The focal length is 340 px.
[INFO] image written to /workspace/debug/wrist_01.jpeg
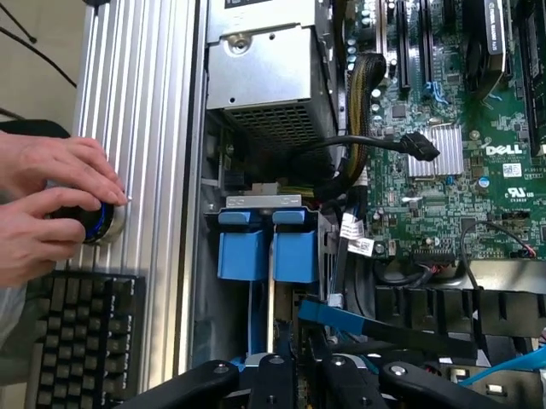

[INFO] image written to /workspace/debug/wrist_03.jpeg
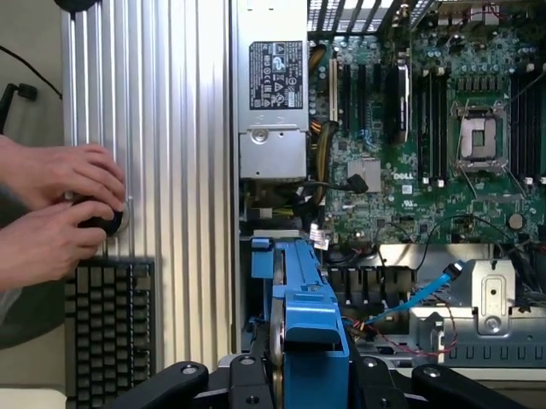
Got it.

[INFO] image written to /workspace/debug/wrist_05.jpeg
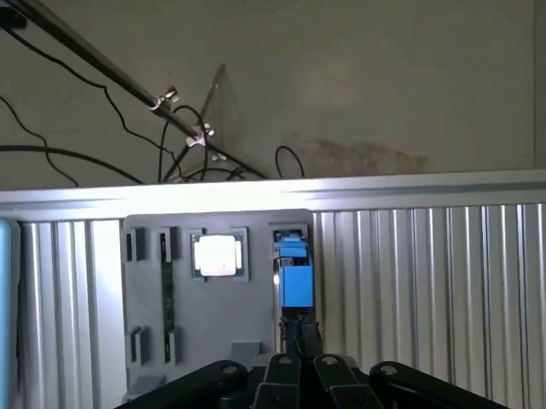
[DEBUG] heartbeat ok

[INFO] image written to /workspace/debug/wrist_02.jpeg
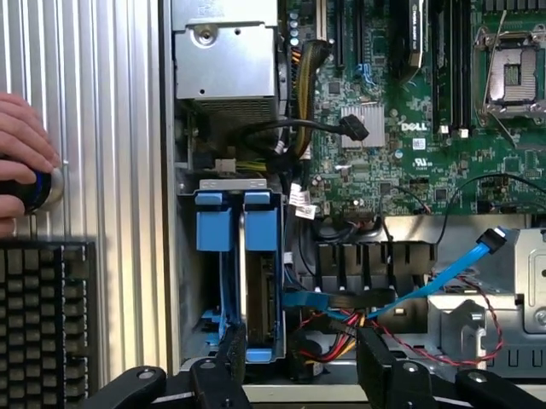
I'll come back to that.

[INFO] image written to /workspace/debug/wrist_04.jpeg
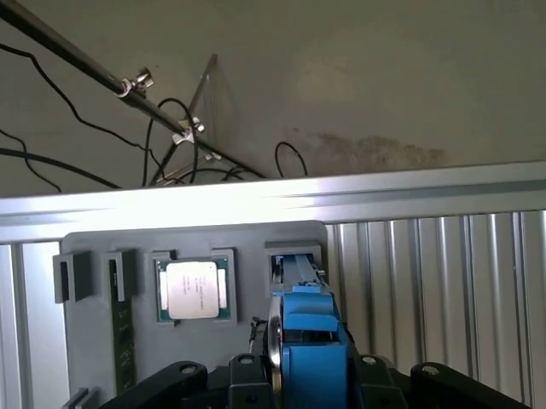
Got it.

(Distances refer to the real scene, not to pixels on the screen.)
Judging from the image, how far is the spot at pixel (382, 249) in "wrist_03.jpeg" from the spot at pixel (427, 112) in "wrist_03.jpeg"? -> 196 mm.
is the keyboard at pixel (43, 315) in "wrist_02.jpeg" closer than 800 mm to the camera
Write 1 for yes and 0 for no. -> 1
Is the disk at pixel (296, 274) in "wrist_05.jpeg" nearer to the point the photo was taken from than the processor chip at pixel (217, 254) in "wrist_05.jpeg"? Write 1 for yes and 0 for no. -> 1
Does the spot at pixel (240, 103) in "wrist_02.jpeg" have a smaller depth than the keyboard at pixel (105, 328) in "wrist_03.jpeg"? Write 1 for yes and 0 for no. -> 1
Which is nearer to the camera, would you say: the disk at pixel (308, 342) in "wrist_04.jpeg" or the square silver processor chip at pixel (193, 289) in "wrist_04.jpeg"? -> The disk.
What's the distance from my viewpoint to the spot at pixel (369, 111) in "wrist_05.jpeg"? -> 1205 mm.
